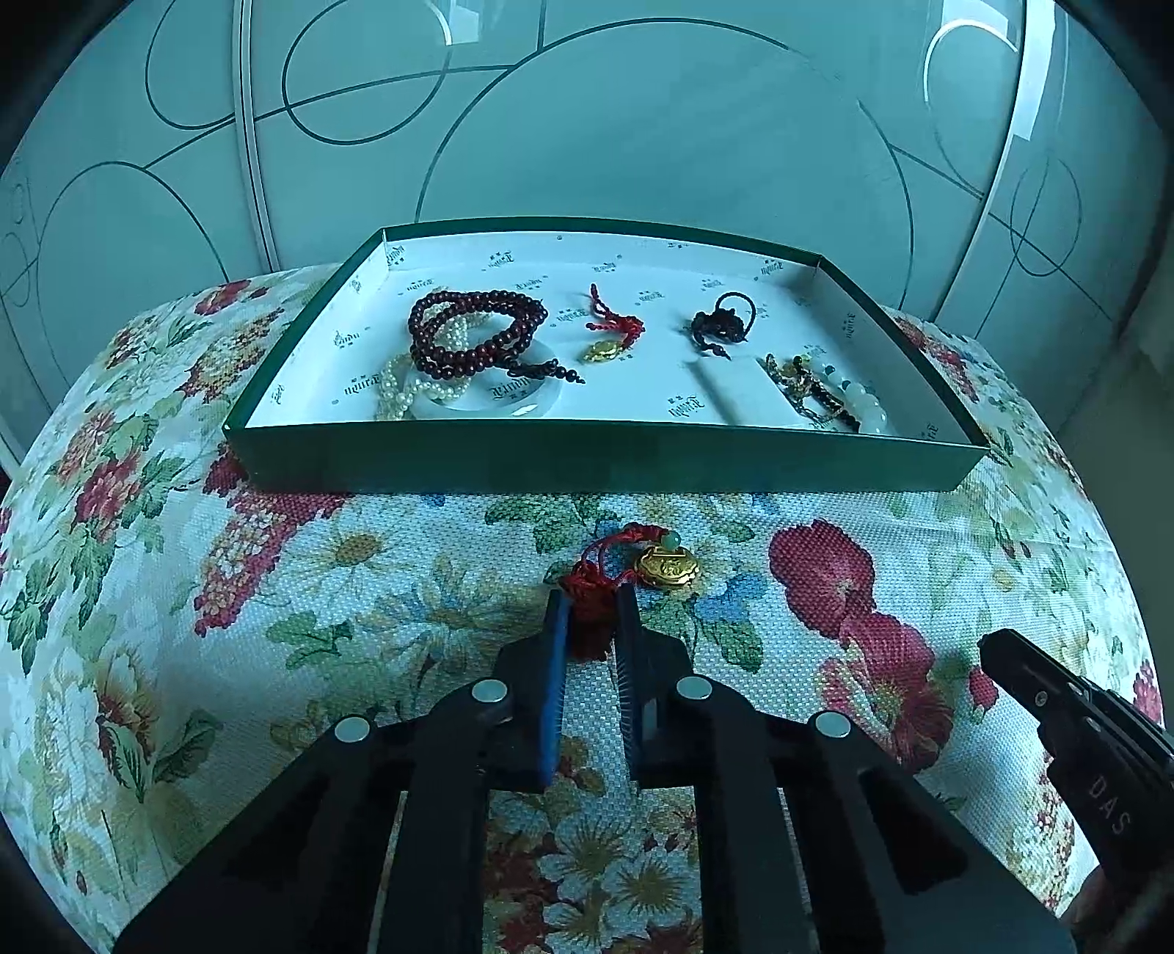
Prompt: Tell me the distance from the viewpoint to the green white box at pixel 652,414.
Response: Depth: 7.5 inches.

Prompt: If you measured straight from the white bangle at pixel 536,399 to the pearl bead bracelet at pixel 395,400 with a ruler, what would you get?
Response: About 2.3 inches apart.

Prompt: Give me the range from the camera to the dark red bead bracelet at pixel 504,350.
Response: Estimated at 7.2 inches.

